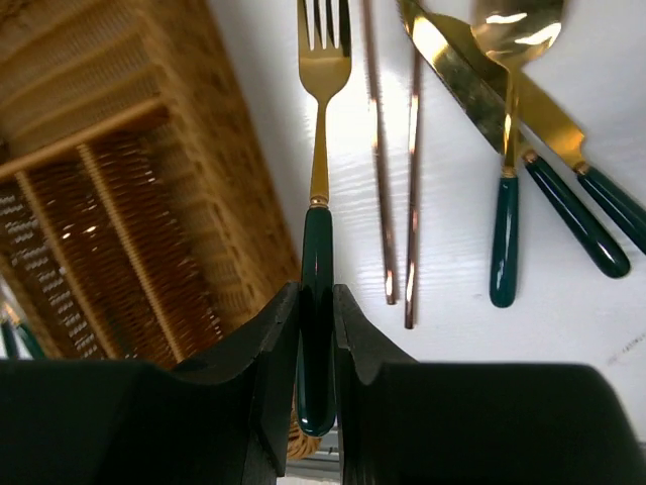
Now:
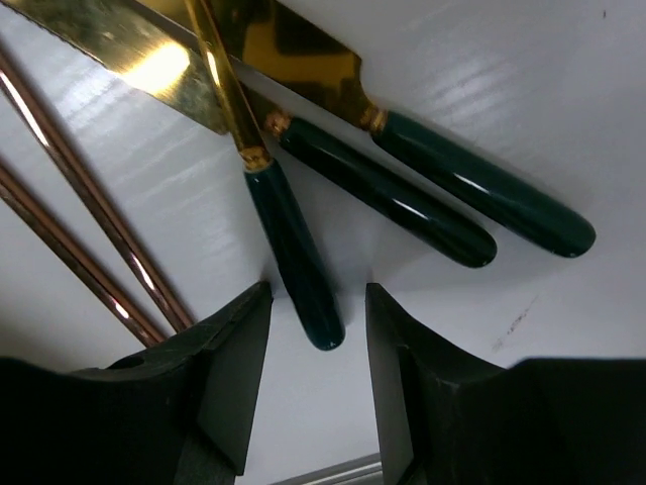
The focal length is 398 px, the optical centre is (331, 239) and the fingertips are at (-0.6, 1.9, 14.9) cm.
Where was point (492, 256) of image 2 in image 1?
[625, 273]
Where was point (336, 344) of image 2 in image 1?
[505, 305]
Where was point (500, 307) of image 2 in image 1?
[624, 322]
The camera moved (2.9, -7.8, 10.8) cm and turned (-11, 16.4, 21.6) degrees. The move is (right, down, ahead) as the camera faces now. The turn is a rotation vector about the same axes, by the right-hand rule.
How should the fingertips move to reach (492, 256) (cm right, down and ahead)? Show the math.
In image 1: (625, 273)
Lens distortion: small
Corrected for the turn = (625, 273) rotated by (11, -16.4, -21.6) degrees = (463, 120)
Disparity in y = 120 − 256 = -136 px
Pixels from centre = 120 − 239 = -119 px
Depth = (focal length × move down − pixels from centre × move ahead) / disparity = (398 × (-7.8) − (-119) × 10.8) / (-136) = (-3104.4 − (-1285.2)) / (-136) = -1819.2 / (-136) = 13.4 cm
Right of the camera = (x − centre x) × depth / focal length = (492 − 331) × 13.4 / 398 = 5.4 cm
Down from the camera = (y − centre y) × depth / focal length = (256 − 239) × 13.4 / 398 = 0.6 cm
From the fingertips = (right, down, depth) − fingertips = (5.4, 0.6, 13.4) − (-0.6, 1.9, 14.9) = (6.0, -1.3, -1.5) cm
If I closed now, would that point be between the fingertips? no
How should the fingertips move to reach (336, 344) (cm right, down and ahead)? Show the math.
In image 1: (505, 305)
Lens distortion: small
Corrected for the turn = (505, 305) rotated by (11, -16.4, -21.6) degrees = (381, 184)
Disparity in y = 184 − 344 = -160 px
Pixels from centre = 184 − 239 = -55 px
Depth = (focal length × move down − pixels from centre × move ahead) / disparity = (398 × (-7.8) − (-55) × 10.8) / (-160) = (-3104.4 − (-594)) / (-160) = -2510.4 / (-160) = 15.7 cm
Right of the camera = (x − centre x) × depth / focal length = (336 − 331) × 15.7 / 398 = 0.2 cm
Down from the camera = (y − centre y) × depth / focal length = (344 − 239) × 15.7 / 398 = 4.1 cm
From the fingertips = (right, down, depth) − fingertips = (0.2, 4.1, 15.7) − (-0.6, 1.9, 14.9) = (0.8, 2.2, 0.8) cm
If I closed now, would that point be between the fingertips? no
